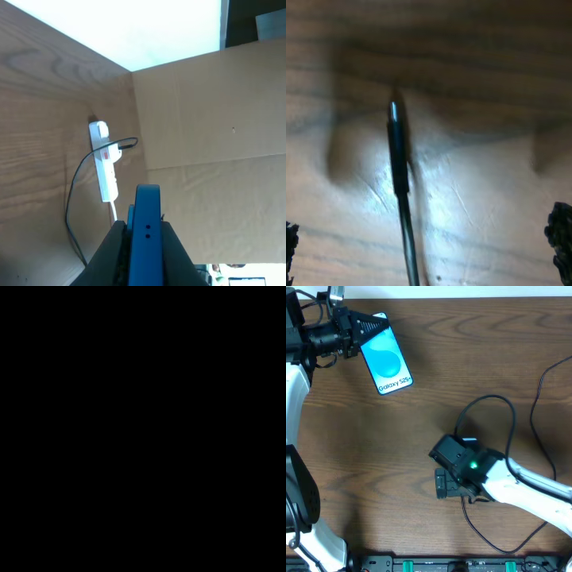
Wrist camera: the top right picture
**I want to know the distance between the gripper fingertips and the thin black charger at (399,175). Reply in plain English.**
It measures 3 cm.

